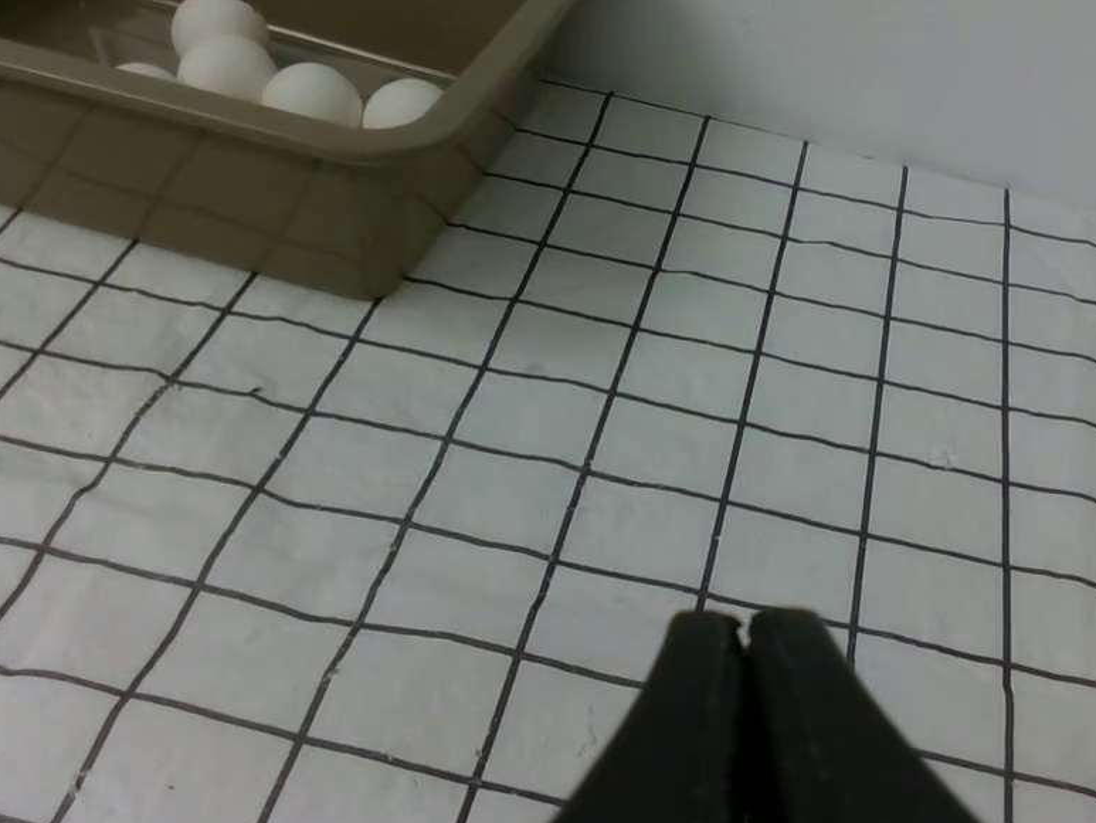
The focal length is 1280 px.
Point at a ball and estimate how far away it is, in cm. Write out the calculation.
Position in the image: (211, 14)
Endpoints: (172, 24), (258, 13)
Size in the image = sqrt((258 - 172)**2 + (24 - 13)**2) = 87 px
True size ~ 3.6 cm
Distance = focal length * true size / size in the image = 1280 * 3.6 / 87 = 53.0 cm
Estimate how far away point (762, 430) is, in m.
0.459
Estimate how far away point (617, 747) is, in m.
0.090
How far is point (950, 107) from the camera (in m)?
0.580
